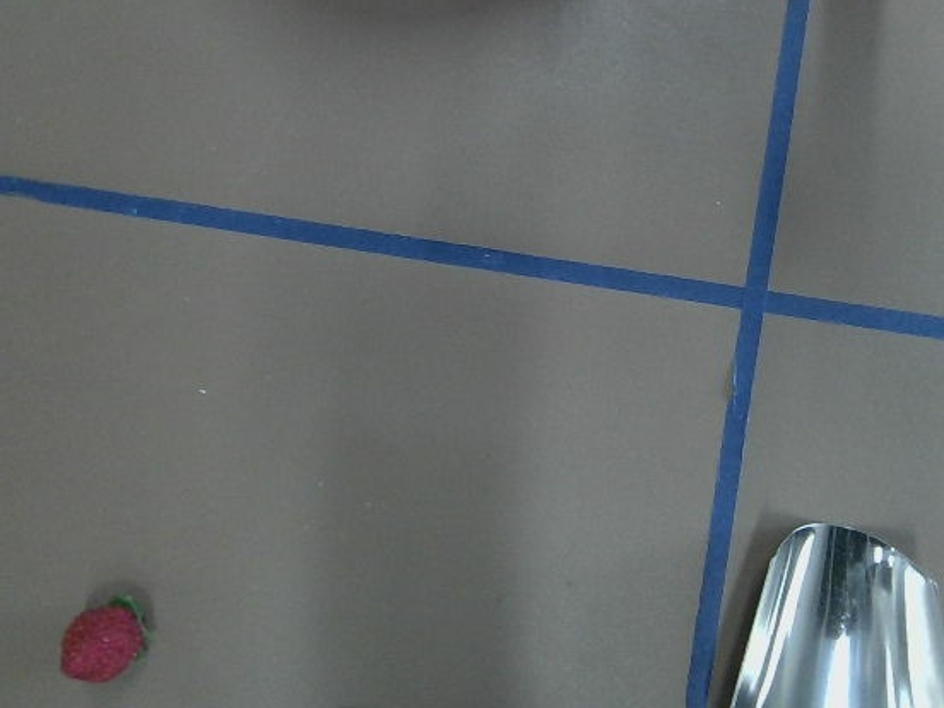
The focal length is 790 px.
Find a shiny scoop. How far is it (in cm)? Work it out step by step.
Pixel: (845, 635)
Opposite edges: (756, 615), (941, 615)
Span in pixels = 941 − 756 = 185 px
Real span ≈ 7.9 cm
Depth = focal length × real span / span in pixels = 790 × 7.9 / 185 = 33.7 cm
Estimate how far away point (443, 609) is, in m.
0.352
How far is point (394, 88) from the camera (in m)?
0.364
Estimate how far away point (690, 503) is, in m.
0.352
